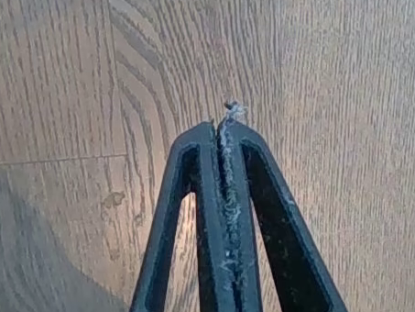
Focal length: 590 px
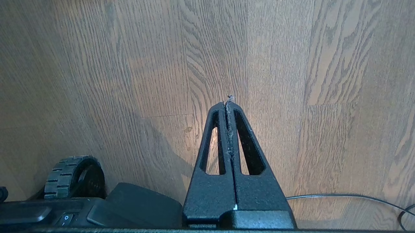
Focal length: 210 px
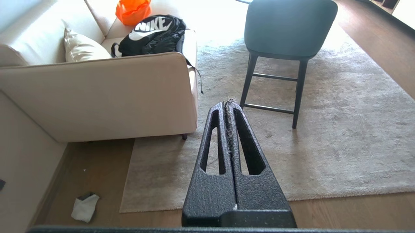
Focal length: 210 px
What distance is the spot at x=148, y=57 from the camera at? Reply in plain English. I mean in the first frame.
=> It's roughly 44.8 cm from the lens.
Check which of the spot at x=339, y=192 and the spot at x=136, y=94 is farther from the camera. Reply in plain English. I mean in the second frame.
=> My answer is the spot at x=339, y=192.
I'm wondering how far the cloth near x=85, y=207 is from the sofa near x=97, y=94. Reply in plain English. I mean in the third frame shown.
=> It comes to 60.8 cm.
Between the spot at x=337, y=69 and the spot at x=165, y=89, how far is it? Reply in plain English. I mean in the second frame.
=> Around 36.6 cm.
